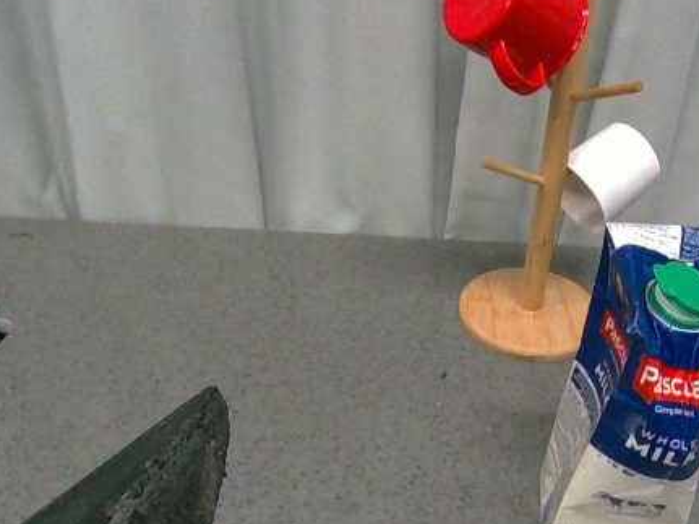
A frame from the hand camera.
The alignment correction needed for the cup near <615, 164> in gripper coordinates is 13.5 centimetres right and 9.9 centimetres down.
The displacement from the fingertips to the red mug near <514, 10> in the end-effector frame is 4.0 centimetres right, 2.1 centimetres up and 34.0 centimetres forward.
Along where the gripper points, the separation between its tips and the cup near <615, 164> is 41.4 centimetres.
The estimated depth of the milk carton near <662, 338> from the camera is 29.0 centimetres.
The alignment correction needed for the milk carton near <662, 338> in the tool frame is 9.4 centimetres right and 9.5 centimetres down.
